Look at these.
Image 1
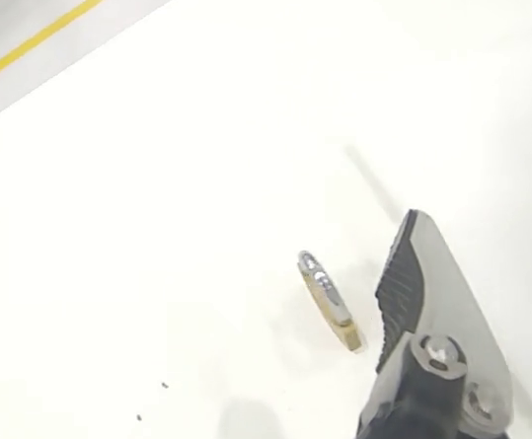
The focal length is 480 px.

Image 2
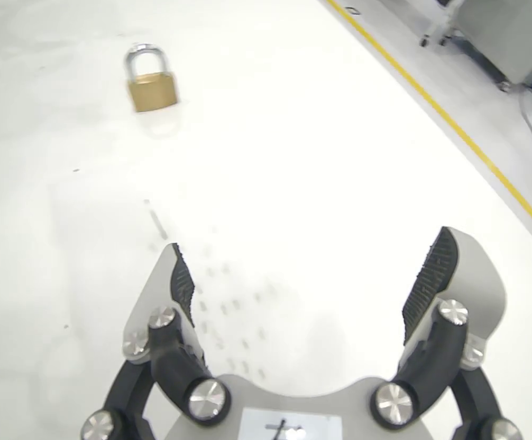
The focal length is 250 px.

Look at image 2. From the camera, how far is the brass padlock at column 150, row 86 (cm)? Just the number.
25.2
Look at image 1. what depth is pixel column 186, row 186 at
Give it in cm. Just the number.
34.1
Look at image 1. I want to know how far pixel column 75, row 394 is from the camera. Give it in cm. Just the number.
28.8
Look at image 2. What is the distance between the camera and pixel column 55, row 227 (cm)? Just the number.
21.0
